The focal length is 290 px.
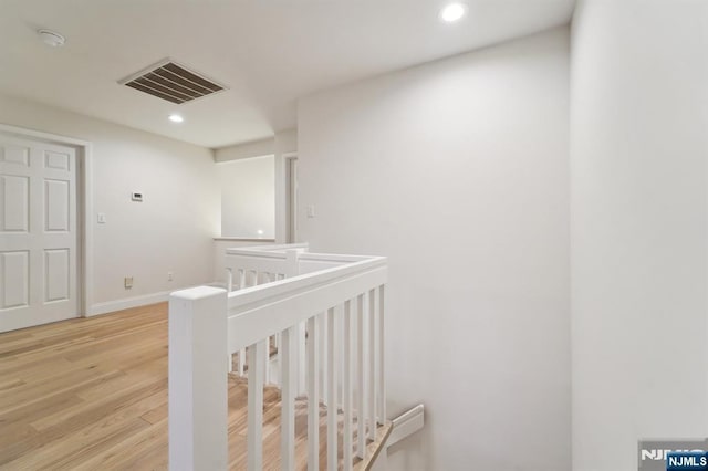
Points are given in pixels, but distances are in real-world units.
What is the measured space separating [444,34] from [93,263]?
4.33m

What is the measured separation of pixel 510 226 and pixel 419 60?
1402 millimetres

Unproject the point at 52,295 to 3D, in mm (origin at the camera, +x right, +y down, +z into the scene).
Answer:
(-3327, 665, 3189)

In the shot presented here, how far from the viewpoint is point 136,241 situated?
12.6ft

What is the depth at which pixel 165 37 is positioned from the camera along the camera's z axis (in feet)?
6.32

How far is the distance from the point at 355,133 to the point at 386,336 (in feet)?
5.80

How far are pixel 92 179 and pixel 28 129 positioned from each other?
669 mm

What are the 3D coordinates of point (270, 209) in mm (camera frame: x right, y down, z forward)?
(-1562, -486, 5406)

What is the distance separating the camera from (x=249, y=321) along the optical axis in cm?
72

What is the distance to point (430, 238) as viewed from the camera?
2.22 metres

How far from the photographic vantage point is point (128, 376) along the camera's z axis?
203cm

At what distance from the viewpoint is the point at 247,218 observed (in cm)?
539

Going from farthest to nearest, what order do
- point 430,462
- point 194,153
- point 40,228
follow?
point 194,153 > point 40,228 > point 430,462

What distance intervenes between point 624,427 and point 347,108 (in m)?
2.59

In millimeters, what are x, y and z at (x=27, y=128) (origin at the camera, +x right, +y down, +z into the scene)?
(-3310, -1081, 2926)

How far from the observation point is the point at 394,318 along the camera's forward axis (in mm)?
2357

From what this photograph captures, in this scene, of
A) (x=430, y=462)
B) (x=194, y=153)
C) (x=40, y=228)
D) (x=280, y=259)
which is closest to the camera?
(x=280, y=259)

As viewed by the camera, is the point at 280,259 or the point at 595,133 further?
the point at 280,259

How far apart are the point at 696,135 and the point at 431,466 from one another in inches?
98.5

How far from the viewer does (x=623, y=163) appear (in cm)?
91

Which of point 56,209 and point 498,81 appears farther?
point 56,209

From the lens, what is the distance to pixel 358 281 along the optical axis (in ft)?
4.34

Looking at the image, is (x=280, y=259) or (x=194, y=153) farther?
(x=194, y=153)
